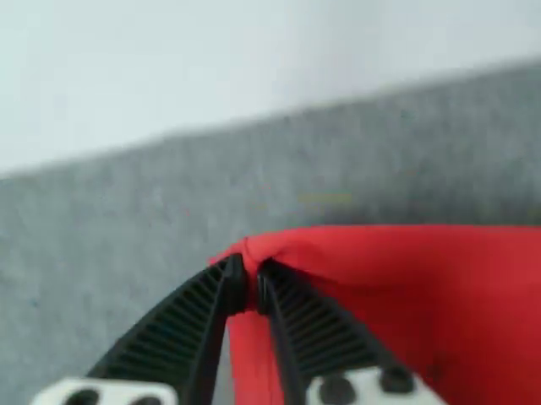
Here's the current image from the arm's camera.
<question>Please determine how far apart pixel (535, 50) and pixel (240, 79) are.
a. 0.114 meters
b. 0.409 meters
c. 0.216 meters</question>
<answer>c.</answer>
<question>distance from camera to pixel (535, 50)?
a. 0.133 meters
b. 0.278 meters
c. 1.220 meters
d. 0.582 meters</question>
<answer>b.</answer>
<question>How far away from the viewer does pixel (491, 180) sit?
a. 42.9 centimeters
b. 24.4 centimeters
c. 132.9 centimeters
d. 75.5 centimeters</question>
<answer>b.</answer>
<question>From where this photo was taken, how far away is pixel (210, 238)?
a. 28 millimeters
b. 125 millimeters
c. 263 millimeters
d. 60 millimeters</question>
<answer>c.</answer>
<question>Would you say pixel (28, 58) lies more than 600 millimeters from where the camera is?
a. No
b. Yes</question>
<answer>a.</answer>
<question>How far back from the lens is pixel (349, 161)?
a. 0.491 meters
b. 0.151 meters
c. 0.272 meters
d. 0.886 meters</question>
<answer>c.</answer>
